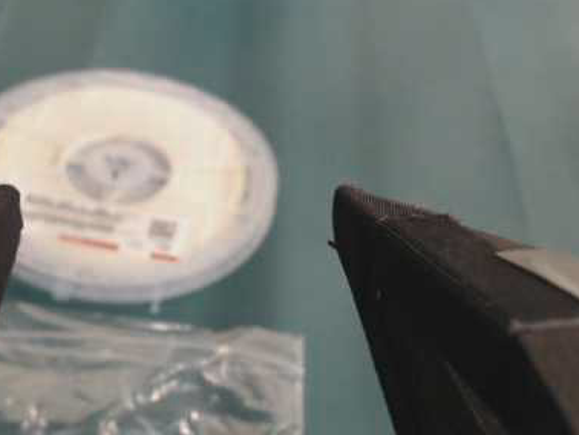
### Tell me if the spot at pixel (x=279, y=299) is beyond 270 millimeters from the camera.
yes

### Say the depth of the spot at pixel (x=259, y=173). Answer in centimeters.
53.1 centimeters

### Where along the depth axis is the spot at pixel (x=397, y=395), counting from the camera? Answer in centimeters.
13.9 centimeters

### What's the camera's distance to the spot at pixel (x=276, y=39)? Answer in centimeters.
64.2 centimeters

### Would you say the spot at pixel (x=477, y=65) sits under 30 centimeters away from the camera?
no

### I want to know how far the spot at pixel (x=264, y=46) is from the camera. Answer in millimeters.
632 millimeters

